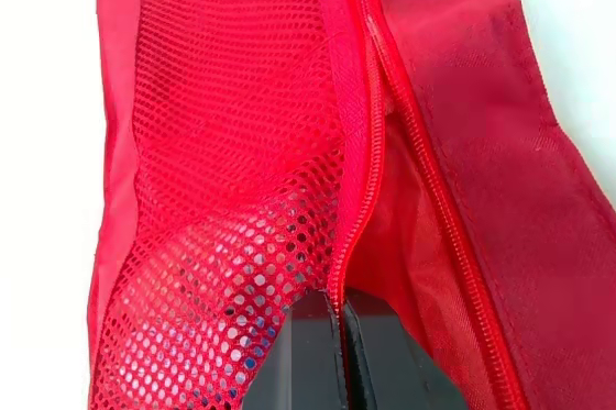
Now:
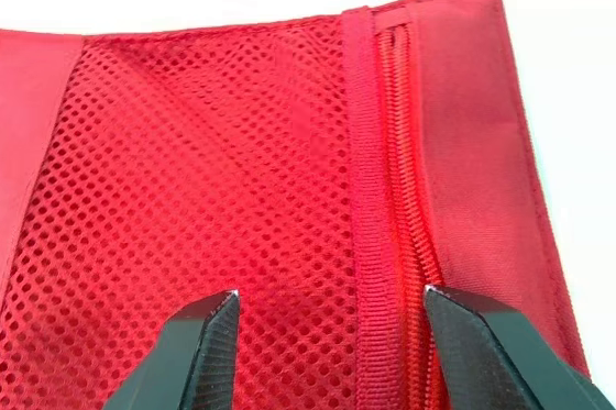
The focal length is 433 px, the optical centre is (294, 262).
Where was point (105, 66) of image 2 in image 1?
out of view
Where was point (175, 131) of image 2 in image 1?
out of view
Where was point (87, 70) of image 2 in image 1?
out of view
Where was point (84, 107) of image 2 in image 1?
out of view
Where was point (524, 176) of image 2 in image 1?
out of view
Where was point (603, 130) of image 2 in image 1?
out of view
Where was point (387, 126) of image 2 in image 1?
out of view
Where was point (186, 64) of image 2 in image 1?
out of view
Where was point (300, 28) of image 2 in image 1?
out of view
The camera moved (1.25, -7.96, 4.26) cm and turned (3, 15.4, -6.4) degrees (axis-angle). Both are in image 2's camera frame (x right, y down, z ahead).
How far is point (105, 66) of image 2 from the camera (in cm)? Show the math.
Same point in image 1: out of view, so can't triangulate
Depth ≈ 15.8 cm
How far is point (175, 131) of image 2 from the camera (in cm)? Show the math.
Same point in image 1: out of view, so can't triangulate
Depth ≈ 14.3 cm
